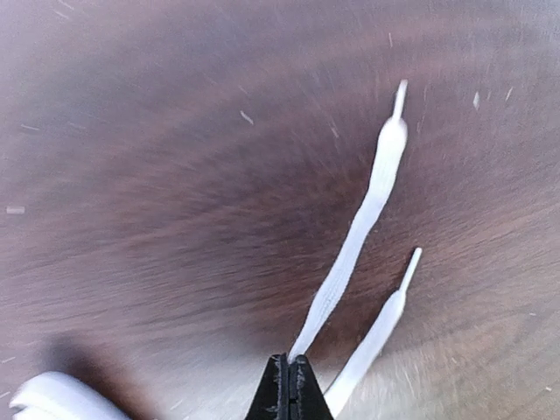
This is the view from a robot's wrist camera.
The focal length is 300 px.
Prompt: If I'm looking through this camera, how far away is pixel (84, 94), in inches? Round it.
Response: 5 in.

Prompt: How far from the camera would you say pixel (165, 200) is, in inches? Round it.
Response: 5 in.

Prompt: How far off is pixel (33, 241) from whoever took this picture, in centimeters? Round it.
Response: 13 cm.

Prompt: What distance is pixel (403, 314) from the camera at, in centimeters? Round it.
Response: 11 cm.

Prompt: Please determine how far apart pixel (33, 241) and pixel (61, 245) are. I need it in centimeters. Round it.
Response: 3 cm.

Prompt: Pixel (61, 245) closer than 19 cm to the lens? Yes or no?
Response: Yes.

